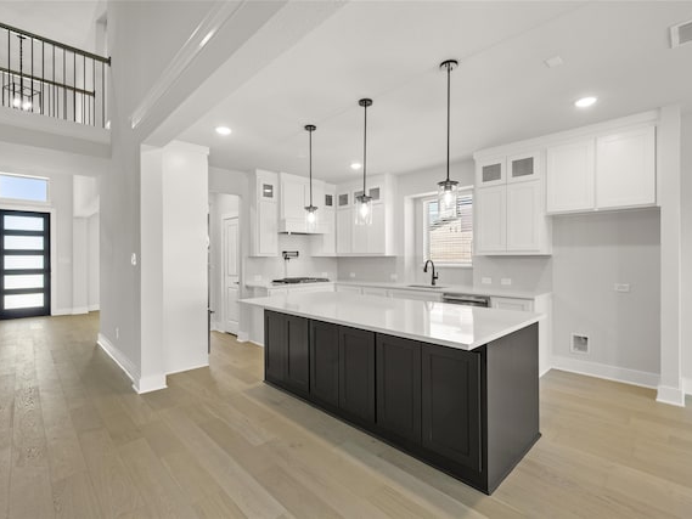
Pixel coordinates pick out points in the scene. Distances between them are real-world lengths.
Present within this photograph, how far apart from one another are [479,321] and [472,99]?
1.93 meters

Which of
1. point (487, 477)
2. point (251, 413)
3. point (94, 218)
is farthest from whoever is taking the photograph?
point (94, 218)

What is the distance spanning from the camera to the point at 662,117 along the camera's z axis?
3.23 meters

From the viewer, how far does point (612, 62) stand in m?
2.45

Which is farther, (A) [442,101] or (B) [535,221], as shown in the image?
(B) [535,221]

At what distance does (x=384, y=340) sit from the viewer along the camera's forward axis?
8.08 ft

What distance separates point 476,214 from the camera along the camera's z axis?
4597mm

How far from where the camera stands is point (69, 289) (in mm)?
8246

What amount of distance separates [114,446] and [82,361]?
2679 millimetres

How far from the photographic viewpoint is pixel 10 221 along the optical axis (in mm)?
7432

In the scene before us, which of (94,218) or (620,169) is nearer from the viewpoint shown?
(620,169)

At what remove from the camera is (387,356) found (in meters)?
2.45

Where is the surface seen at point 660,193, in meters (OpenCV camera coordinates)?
(2.98, -0.62, 3.27)

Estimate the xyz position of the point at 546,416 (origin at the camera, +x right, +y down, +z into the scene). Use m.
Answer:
(1.70, 1.33, 2.93)

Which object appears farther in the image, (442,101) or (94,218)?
(94,218)

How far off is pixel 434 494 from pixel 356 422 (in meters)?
0.85

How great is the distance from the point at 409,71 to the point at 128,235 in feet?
11.0

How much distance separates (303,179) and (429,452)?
461cm

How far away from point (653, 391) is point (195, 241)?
5.17 metres

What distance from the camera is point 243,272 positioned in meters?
5.43

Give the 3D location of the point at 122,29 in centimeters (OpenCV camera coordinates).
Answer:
(-261, -268, 401)

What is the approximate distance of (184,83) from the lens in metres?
2.39

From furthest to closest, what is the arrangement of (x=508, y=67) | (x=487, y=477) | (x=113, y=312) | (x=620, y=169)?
1. (x=113, y=312)
2. (x=620, y=169)
3. (x=508, y=67)
4. (x=487, y=477)
